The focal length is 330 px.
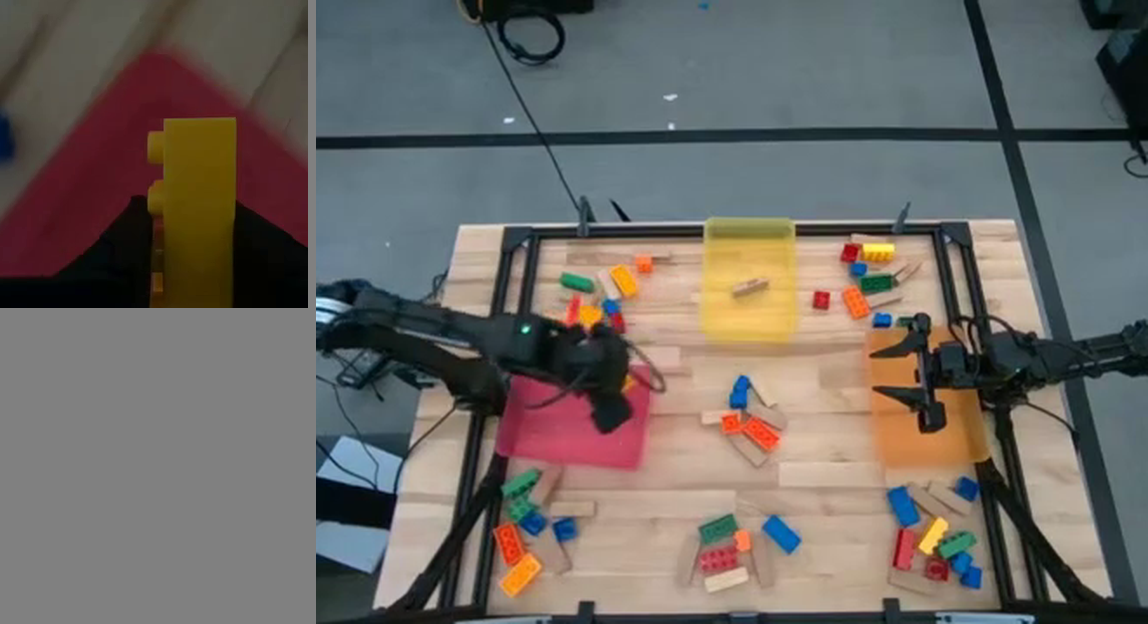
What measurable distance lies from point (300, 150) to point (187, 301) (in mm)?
174

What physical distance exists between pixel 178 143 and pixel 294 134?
6.57 inches

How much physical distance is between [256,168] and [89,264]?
0.598ft

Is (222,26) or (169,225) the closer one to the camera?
(169,225)

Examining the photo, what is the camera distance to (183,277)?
3.36 inches

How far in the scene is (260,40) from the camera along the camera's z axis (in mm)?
223

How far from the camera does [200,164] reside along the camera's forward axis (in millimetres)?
86

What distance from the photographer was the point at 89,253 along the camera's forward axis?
0.218ft

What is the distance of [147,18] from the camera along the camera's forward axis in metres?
0.22

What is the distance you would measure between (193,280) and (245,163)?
15.0 cm

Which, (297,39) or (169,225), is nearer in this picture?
(169,225)

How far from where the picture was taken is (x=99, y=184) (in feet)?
0.72

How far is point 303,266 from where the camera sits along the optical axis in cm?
6.1

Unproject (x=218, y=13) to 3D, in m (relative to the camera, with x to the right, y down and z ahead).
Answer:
(0.044, -0.096, 0.222)

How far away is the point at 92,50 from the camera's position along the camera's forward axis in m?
0.22

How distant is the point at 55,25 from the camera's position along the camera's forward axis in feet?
0.71

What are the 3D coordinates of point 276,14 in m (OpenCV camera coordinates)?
(0.085, -0.096, 0.223)

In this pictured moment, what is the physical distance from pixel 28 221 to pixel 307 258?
0.19m

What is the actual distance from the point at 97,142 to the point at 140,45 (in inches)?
2.81

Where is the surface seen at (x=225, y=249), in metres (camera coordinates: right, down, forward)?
(0.019, 0.026, 0.086)

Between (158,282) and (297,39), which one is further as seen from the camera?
(297,39)
